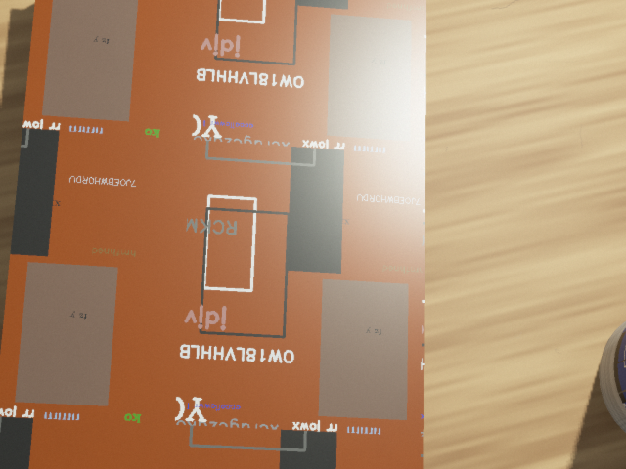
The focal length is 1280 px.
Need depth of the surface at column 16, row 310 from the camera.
39.4 cm.
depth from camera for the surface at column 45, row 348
39.2 cm.
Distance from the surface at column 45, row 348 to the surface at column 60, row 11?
11.2 cm.
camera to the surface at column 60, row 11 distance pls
42.2 cm.
